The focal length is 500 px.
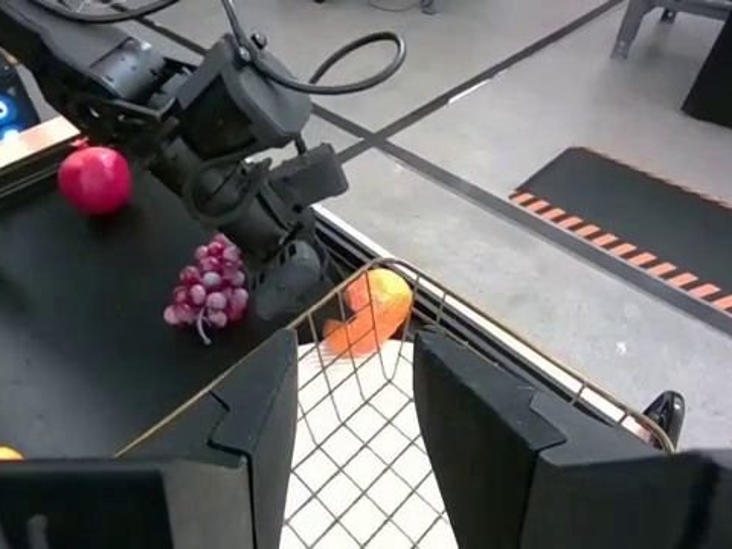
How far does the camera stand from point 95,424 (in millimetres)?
408

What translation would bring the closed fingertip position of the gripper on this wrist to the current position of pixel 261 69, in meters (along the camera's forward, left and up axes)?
(0.205, 0.068, 0.150)

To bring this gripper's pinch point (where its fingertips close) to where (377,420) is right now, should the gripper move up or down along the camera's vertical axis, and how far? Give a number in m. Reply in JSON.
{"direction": "down", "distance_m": 0.104}

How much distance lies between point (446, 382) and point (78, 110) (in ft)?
1.10

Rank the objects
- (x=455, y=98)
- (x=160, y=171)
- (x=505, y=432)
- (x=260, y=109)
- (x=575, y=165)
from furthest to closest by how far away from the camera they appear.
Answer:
(x=455, y=98)
(x=575, y=165)
(x=160, y=171)
(x=260, y=109)
(x=505, y=432)

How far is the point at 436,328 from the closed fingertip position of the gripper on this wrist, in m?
0.38

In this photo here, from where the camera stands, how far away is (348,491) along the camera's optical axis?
1.238ft

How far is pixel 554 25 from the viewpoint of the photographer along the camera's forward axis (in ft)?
9.44

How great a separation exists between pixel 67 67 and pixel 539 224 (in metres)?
1.68

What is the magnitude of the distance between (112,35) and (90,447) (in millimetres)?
322

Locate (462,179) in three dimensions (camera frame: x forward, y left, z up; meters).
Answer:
(1.954, -0.368, 0.368)

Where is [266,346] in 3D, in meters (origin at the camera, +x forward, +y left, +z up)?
(0.094, 0.019, -0.014)

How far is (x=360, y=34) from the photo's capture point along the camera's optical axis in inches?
111.66

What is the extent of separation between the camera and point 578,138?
2142mm

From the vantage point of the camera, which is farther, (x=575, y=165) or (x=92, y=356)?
(x=575, y=165)

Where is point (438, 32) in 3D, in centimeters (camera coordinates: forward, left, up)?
(283.1, -40.5, 136.7)

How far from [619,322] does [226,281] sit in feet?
4.49

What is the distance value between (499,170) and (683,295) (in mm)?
761

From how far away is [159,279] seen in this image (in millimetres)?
519

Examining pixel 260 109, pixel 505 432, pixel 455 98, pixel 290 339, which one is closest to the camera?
pixel 505 432

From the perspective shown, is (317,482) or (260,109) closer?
(260,109)

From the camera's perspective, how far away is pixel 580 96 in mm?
2358

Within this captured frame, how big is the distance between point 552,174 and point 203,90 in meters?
1.87

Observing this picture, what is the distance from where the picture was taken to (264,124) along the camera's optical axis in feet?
1.02

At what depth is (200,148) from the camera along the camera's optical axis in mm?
342

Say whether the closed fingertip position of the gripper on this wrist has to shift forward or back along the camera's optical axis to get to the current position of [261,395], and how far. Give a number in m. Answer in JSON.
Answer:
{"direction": "back", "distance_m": 0.037}

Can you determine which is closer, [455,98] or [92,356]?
[92,356]
